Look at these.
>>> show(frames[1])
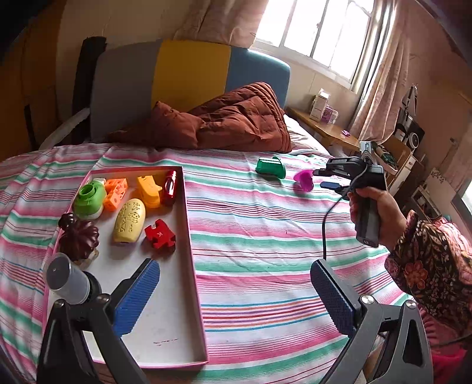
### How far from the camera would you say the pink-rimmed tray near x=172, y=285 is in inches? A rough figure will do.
7 inches

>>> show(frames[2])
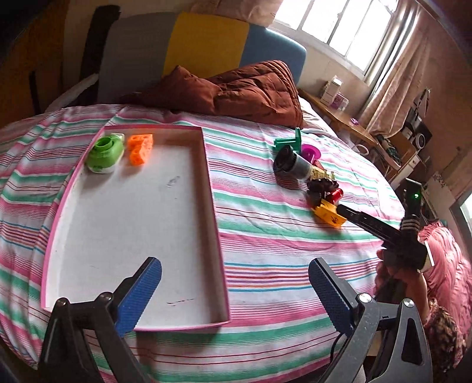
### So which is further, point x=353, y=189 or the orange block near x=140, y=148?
point x=353, y=189

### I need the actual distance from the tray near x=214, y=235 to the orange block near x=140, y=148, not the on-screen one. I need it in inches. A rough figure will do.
7 inches

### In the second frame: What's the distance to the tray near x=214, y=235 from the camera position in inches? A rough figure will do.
7 inches

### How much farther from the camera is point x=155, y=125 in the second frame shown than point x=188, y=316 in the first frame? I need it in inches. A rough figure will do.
4 inches

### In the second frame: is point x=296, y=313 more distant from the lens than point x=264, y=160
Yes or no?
no

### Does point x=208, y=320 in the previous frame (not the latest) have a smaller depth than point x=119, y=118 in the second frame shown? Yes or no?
yes

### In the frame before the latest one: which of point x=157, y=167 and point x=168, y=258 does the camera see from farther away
point x=157, y=167

